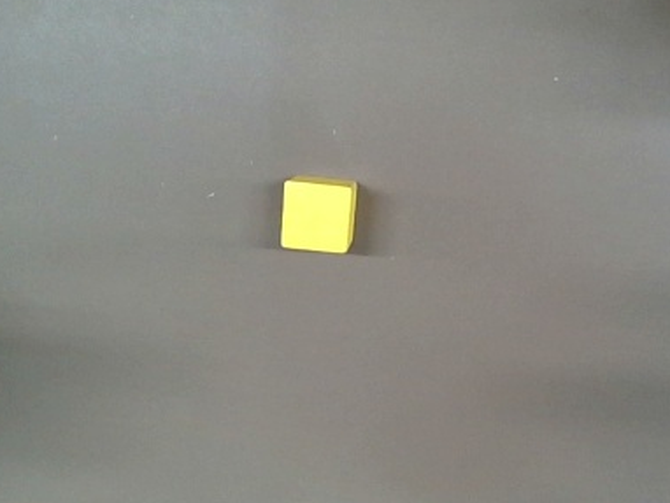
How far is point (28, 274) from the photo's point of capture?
59.3cm

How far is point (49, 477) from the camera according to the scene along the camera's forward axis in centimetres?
63.2

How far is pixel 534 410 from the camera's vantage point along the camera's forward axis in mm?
561

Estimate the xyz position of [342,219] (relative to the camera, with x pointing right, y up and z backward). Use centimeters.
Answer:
(0.7, 2.3, -49.9)

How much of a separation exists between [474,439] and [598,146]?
0.870 feet

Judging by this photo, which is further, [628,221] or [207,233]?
[207,233]

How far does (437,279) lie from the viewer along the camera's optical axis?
21.64 inches

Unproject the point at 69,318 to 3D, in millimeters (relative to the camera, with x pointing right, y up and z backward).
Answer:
(-224, -57, -597)

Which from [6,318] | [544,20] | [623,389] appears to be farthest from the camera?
[6,318]

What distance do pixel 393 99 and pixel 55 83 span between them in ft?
0.870

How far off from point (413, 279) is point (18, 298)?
0.335 metres

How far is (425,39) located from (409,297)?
0.662 ft

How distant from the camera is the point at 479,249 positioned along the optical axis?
54.0cm

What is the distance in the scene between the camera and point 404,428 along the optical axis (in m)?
0.579

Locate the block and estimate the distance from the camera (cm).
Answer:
(318, 216), 50.1 cm

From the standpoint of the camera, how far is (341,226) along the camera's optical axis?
0.500 m

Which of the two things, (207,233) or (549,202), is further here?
(207,233)

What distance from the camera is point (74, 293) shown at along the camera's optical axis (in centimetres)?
59.2
